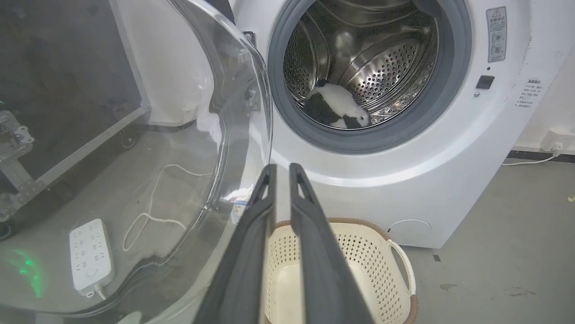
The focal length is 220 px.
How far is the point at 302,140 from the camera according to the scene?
484 mm

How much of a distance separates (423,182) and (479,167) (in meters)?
0.107

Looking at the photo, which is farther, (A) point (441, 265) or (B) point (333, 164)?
(A) point (441, 265)

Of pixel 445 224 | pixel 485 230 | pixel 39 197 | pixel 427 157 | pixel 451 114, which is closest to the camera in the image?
pixel 451 114

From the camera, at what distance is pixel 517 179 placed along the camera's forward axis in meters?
0.856

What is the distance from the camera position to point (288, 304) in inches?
20.29

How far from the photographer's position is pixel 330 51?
0.713 metres

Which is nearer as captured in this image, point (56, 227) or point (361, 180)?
point (361, 180)

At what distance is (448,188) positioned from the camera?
18.60 inches

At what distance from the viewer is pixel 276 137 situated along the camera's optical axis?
48.5 cm

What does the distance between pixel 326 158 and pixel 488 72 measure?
1.056 ft

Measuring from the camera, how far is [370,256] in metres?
0.545

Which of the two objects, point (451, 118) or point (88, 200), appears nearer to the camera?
point (451, 118)

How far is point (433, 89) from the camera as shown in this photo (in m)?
0.402

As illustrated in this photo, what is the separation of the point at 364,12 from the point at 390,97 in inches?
9.97

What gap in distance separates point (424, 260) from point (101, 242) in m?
0.942

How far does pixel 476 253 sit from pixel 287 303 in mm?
568

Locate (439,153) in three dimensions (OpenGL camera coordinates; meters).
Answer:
(0.316, 0.008, -0.444)

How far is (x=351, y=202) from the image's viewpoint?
0.543 m

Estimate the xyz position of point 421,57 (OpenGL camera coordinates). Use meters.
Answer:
(0.384, 0.282, -0.606)

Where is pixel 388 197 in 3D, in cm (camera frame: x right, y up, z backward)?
(24.3, -9.5, -51.4)

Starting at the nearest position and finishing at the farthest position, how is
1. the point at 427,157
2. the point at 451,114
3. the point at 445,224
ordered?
the point at 451,114, the point at 427,157, the point at 445,224

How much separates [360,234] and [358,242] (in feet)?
0.089
